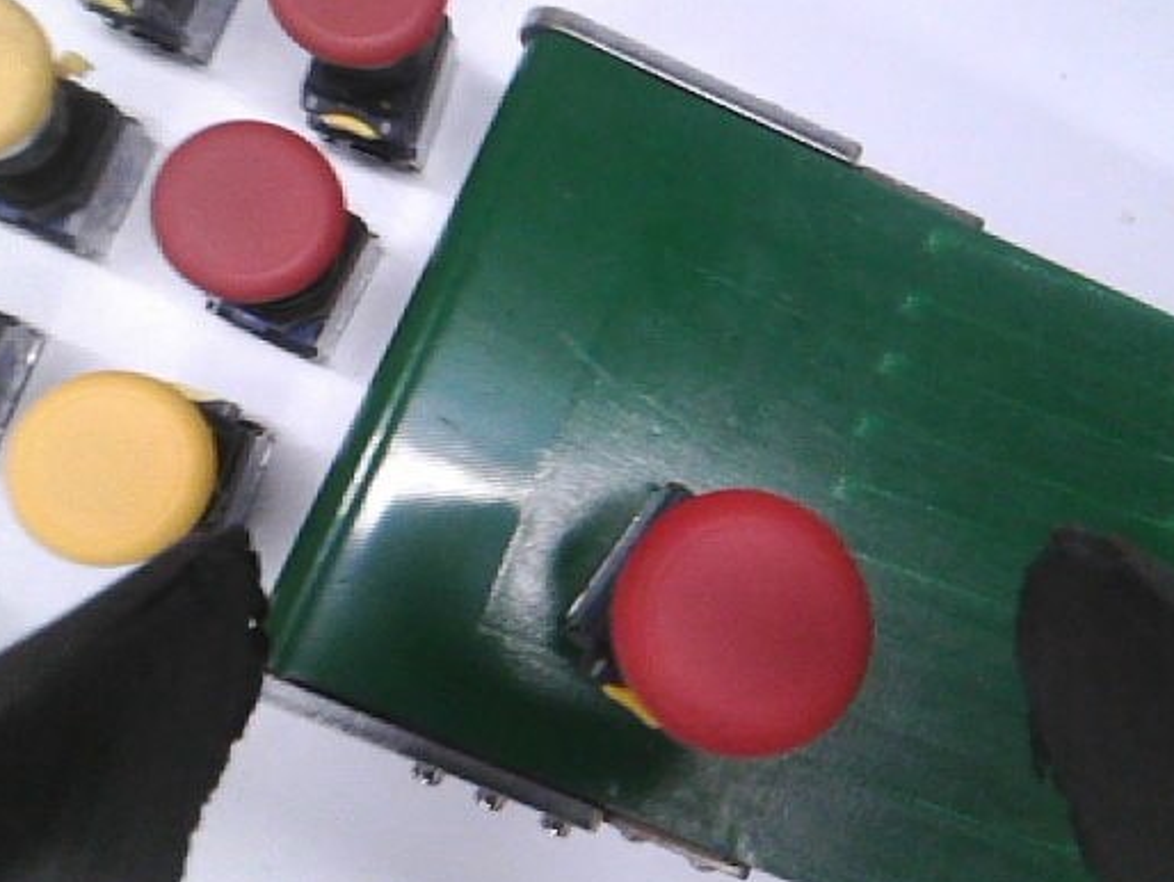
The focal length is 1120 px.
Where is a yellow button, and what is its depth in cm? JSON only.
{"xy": [110, 458], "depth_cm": 21.7}
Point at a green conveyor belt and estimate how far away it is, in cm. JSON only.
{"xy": [670, 291], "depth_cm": 24.2}
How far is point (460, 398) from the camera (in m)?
0.232
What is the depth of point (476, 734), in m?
0.222
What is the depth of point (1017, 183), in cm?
33.1
